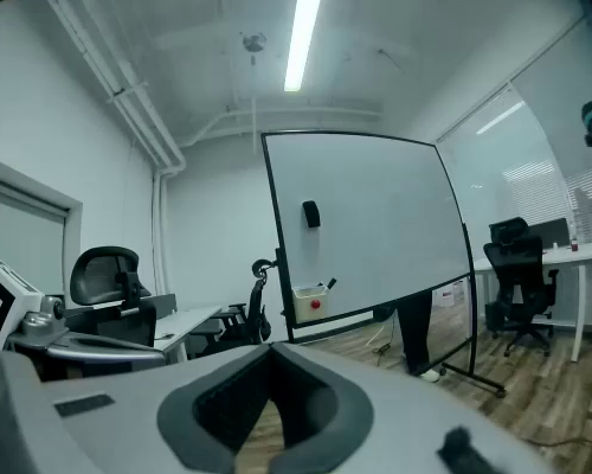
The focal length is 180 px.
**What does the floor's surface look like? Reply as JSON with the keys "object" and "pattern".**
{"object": "floor", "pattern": "wood grain planks"}

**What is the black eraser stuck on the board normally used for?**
Wiping marks off a whiteboard

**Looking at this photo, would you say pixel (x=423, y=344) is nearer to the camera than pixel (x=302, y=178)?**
no

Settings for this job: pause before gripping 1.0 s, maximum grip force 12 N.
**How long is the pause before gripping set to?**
1.0 s

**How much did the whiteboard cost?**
The photo doesn't show what the whiteboard cost, so I can't tell.

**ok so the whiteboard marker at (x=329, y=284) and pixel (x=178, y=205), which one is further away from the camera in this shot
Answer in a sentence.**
Comparing the whiteboard marker at (x=329, y=284) with pixel (x=178, y=205), the object at greater depth is pixel (x=178, y=205).

